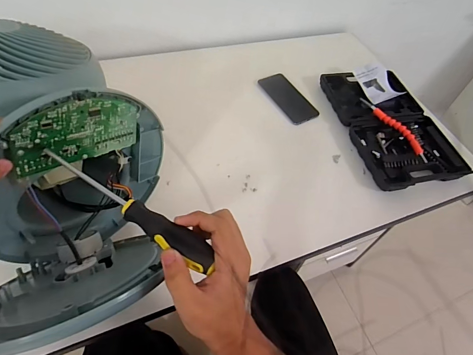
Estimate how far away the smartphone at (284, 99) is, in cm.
74.7
